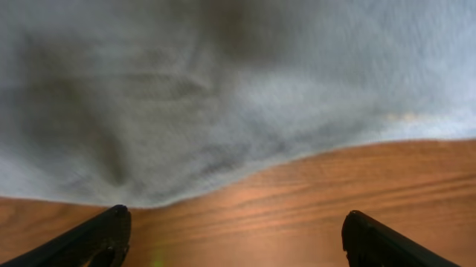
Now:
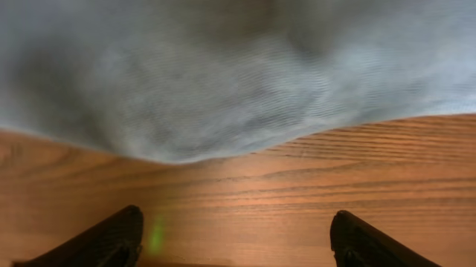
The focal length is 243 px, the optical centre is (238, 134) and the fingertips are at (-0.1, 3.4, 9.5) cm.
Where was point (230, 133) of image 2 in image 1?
[191, 179]
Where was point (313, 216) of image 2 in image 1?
[290, 235]
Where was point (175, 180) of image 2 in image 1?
[162, 219]
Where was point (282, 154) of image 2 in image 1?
[248, 186]
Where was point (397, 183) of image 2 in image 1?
[353, 198]
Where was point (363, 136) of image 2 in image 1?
[309, 163]
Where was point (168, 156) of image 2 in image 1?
[145, 202]
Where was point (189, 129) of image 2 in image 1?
[159, 181]
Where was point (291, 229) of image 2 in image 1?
[274, 250]
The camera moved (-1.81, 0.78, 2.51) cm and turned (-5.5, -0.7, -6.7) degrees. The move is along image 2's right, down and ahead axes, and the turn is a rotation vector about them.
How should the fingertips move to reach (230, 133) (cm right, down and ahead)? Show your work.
Same point in image 1: (191, 179)
Lens distortion: small
Without the rotation = (191, 179) rotated by (5.5, 0.7, 6.7) degrees = (191, 150)
Disparity in x = 191 − 230 = -39 px
Pixels from centre = 191 − 238 = -47 px
Depth = (focal length × move right − pixels from centre × move ahead) ÷ disparity = (243 × (-1.81) − (-47) × 2.51) ÷ (-39) = (-439.83 − (-117.97)) ÷ (-39) = -321.86 ÷ (-39) = 8.3 cm
Right of the camera = (x − centre x) × depth ÷ focal length = (230 − 238) × 8.3 ÷ 243 = -0.3 cm
Down from the camera = (y − centre y) × depth ÷ focal length = (133 − 134) × 8.3 ÷ 243 = 0.0 cm
Offset = (right, down, depth) − fingertips = (-0.3, 0.0, 8.3) − (-0.1, 3.4, 9.5) = (-0.2, -3.4, -1.2) cm
Between the fingers? no
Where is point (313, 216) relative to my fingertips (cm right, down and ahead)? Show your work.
Same point in image 1: (290, 235)
Lens distortion: small
Without the rotation = (290, 235) rotated by (5.5, 0.7, 6.7) degrees = (281, 214)
Disparity in x = 281 − 313 = -32 px
Pixels from centre = 281 − 238 = 43 px
Depth = (focal length × move right − pixels from centre × move ahead) ÷ disparity = (243 × (-1.81) − 43 × 2.51) ÷ (-32) = (-439.83 − 107.93) ÷ (-32) = -547.76 ÷ (-32) = 17.1 cm
Right of the camera = (x − centre x) × depth ÷ focal length = (313 − 238) × 17.1 ÷ 243 = 5.3 cm
Down from the camera = (y − centre y) × depth ÷ focal length = (216 − 134) × 17.1 ÷ 243 = 5.8 cm
Offset = (right, down, depth) − fingertips = (5.3, 5.8, 17.1) − (-0.1, 3.4, 9.5) = (5.4, 2.4, 7.6) cm
Between the fingers? no
